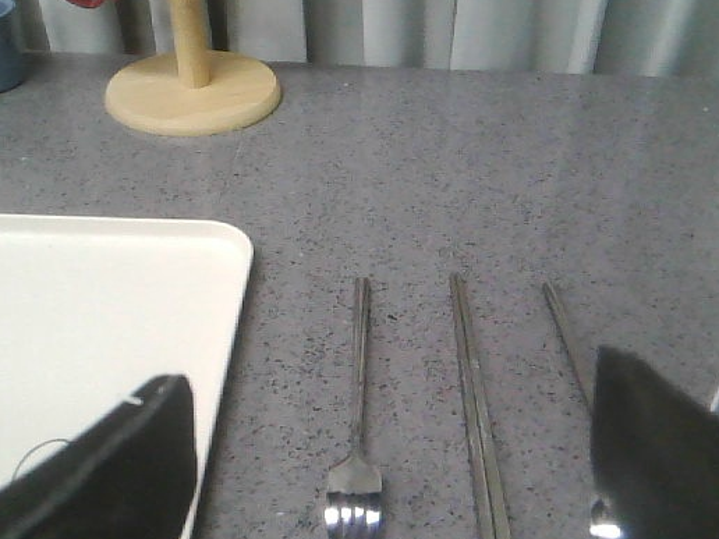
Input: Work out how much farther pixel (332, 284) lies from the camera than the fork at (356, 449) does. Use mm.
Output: 95 mm
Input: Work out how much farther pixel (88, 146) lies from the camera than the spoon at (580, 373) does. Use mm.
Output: 169 mm
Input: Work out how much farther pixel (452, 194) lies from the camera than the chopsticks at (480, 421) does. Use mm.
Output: 158 mm
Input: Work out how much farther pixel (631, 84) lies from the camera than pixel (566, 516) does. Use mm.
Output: 340 mm
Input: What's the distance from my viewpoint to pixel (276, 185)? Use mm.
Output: 504 mm
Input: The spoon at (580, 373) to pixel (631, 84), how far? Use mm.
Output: 395 mm
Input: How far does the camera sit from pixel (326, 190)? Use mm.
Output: 503 mm
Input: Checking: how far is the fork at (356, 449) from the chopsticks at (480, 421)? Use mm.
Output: 64 mm
